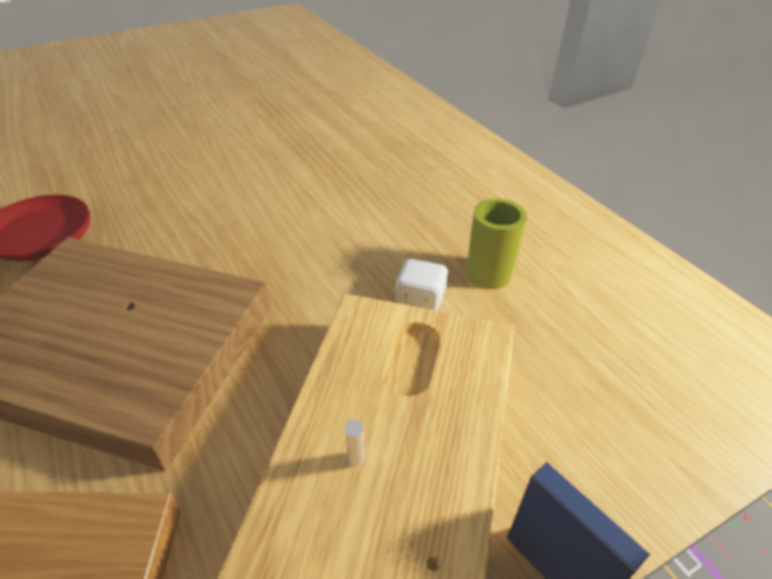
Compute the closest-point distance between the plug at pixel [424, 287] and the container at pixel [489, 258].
0.8 inches
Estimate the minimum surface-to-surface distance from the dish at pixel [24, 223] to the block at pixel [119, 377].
0.5 inches
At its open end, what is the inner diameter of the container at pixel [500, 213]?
1.0 inches
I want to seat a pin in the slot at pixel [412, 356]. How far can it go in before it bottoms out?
0.3 inches
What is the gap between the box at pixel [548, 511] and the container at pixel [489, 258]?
6.1 inches
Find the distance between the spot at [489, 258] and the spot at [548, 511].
6.8 inches
